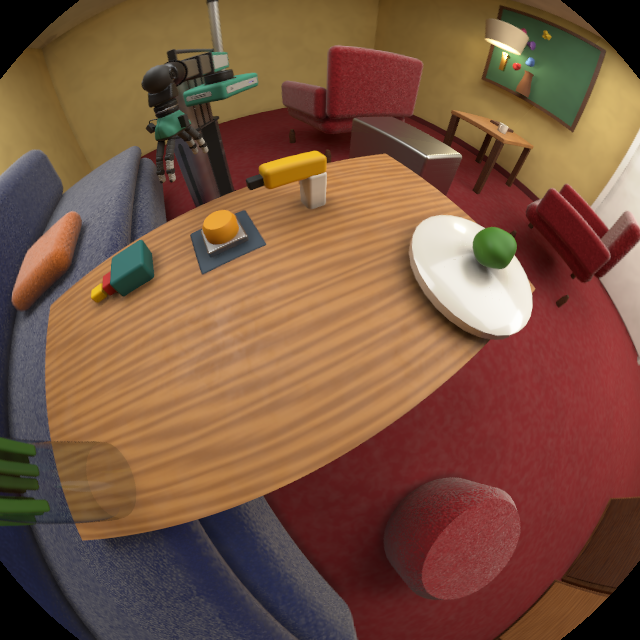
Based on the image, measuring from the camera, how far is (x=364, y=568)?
0.655 meters

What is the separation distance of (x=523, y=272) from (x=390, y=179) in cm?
44.9

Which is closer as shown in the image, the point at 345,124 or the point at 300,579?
the point at 300,579

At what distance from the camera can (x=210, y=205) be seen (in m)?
0.545

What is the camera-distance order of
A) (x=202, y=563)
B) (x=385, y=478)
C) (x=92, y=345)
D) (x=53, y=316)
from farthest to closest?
(x=385, y=478), (x=53, y=316), (x=92, y=345), (x=202, y=563)

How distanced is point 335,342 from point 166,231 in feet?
1.679

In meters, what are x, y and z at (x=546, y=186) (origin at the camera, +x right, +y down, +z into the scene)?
(2.886, -1.701, 1.748)

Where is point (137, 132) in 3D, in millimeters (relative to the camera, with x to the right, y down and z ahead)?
(-2708, -2783, 2052)

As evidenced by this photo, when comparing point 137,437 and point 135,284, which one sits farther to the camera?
point 135,284

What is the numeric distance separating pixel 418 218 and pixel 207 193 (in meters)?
1.249

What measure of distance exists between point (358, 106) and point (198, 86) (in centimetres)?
126.3

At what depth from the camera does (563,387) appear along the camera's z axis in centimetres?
100.3

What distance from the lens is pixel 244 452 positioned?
0.303 metres

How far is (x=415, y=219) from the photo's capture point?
52.7cm

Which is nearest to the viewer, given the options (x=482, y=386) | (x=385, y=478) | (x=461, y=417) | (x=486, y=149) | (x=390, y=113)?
(x=385, y=478)

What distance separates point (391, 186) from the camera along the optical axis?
591 millimetres

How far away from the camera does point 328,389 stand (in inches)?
13.76

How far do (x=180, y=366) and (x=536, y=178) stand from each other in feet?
12.710

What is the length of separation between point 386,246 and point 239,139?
2984 mm

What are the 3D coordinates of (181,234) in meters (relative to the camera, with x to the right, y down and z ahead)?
(-0.339, -0.209, 0.498)

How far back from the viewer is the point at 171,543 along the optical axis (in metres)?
0.262

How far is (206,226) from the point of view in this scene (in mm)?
425

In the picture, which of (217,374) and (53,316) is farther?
(53,316)
